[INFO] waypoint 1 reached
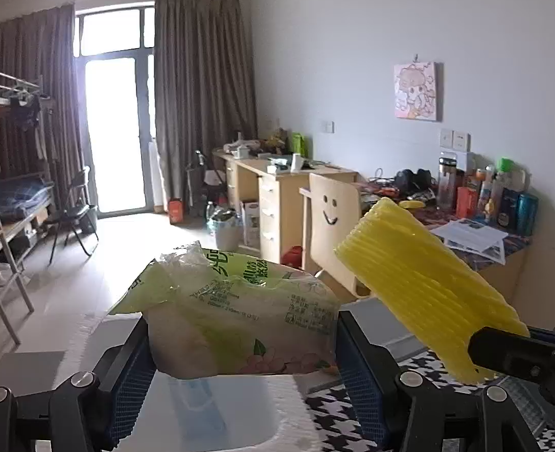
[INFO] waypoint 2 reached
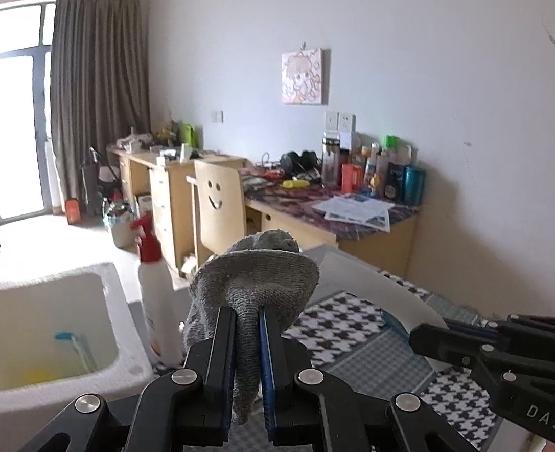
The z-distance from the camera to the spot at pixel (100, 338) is 11 inches.
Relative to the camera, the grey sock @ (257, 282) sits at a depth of 5 inches.
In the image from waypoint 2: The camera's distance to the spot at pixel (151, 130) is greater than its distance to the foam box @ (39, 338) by 123 inches.
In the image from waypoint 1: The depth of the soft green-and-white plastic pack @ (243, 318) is 4 inches.
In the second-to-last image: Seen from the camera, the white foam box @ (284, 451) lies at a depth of 6 inches.
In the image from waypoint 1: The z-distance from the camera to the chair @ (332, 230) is 50 inches.
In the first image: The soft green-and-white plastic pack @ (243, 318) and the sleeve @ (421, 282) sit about 3 inches from each other.
